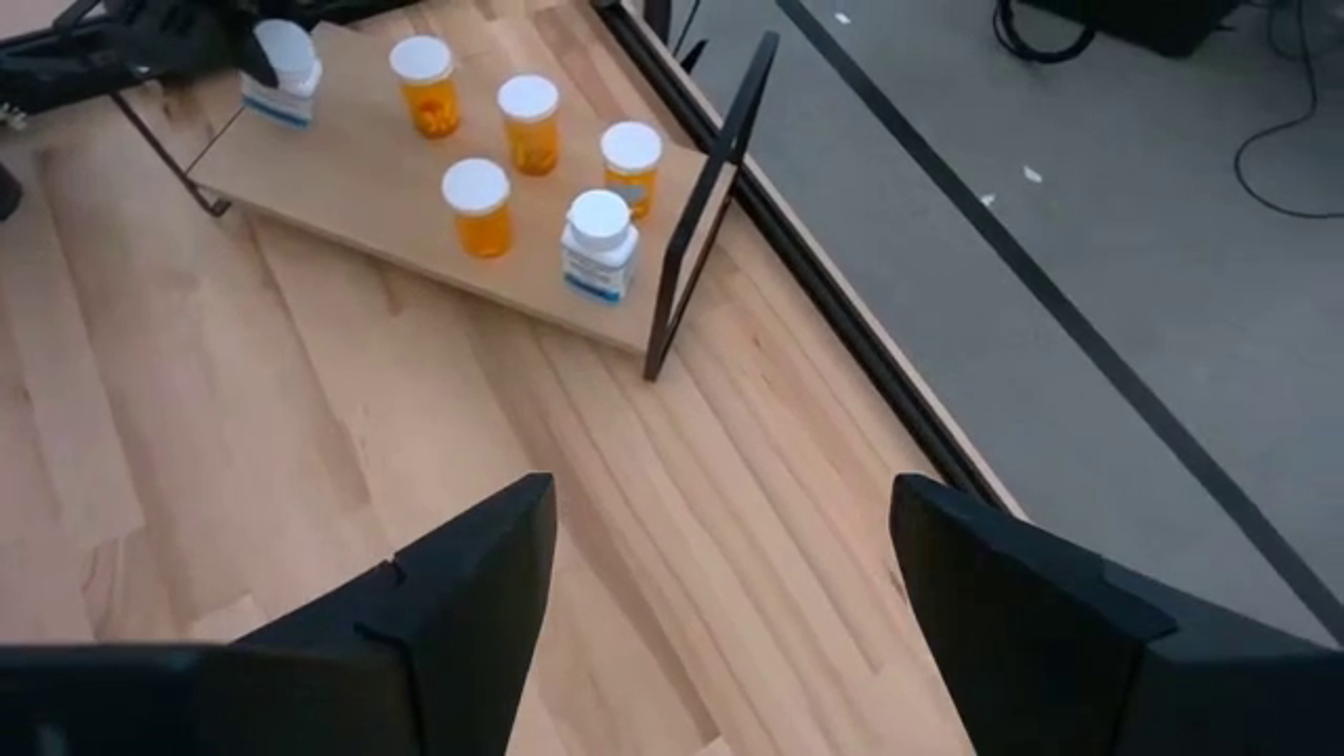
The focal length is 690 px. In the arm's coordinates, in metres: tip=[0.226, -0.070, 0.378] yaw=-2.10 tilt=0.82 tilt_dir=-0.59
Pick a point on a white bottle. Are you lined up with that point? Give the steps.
White bottle: at (599, 242)
Going straight down, the gripper lands at: (642, 662)
Gap right in the image ~ -0.037 m
Gap up in the image ~ 0.250 m
Image right, in the arm's axes = (cos(yaw), sin(yaw)) = (cos(-2.10), sin(-2.10)) = (-0.505, -0.863)
Image up, in the arm's axes = (-sin(yaw), cos(yaw)) = (0.863, -0.505)
Move = gap right * image right + gap up * image up = -0.037 * (-0.505, -0.863) + 0.250 * (0.863, -0.505) = (0.234, -0.094) m
Target = tip + move = (0.226, -0.070) + (0.234, -0.094) = (0.460, -0.164) m
Length of the move = sqrt(0.234**2 + (-0.094)**2) = 0.252 m
Lined up (within 0.02 m)? 0.252 >= 0.02, so no
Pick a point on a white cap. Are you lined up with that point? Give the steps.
White cap: at (473, 179)
Going straight down, the gripper lands at: (642, 662)
Gap right in the image ~ -0.127 m
Gap up in the image ~ 0.304 m
Image right, in the arm's axes = (cos(yaw), sin(yaw)) = (cos(-2.10), sin(-2.10)) = (-0.505, -0.863)
Image up, in the arm's axes = (-sin(yaw), cos(yaw)) = (0.863, -0.505)
Move = gap right * image right + gap up * image up = -0.127 * (-0.505, -0.863) + 0.304 * (0.863, -0.505) = (0.326, -0.044) m
Target = tip + move = (0.226, -0.070) + (0.326, -0.044) = (0.552, -0.114) m
Length of the move = sqrt(0.326**2 + (-0.044)**2) = 0.329 m
Lined up (within 0.02 m)? 0.329 >= 0.02, so no
